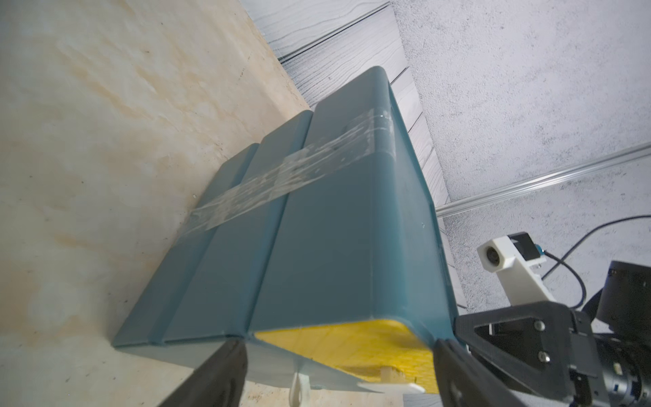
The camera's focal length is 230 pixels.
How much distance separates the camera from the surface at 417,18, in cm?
48 centimetres.
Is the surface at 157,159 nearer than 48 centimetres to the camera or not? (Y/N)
Y.
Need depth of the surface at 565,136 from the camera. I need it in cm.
62 centimetres.
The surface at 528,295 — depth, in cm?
22 centimetres.
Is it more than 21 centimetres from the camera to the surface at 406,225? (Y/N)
N.
